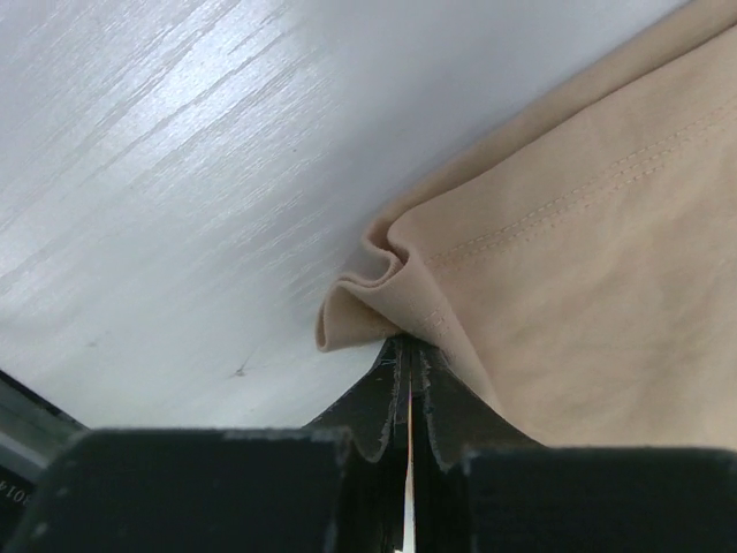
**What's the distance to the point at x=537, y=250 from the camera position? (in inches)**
I'd estimate 5.4 inches.

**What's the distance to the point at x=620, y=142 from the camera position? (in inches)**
I'd estimate 4.9 inches.

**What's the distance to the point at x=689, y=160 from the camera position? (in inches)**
I'd estimate 5.0 inches.

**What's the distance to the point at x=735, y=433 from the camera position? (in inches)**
I'd estimate 6.9 inches.

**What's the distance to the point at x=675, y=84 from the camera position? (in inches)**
I'd estimate 4.7 inches.

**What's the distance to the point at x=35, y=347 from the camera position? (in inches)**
I'd estimate 5.7 inches.

